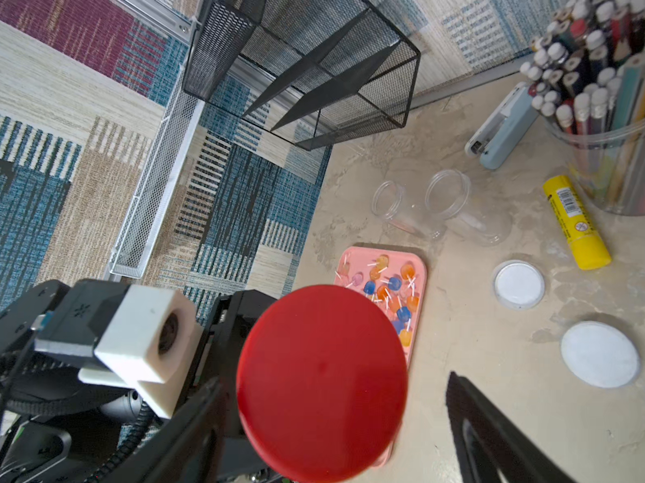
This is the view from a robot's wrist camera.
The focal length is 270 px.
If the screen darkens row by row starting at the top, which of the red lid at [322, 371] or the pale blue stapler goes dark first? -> the pale blue stapler
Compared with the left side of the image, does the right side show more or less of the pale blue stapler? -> more
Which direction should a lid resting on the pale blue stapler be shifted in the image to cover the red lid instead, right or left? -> left
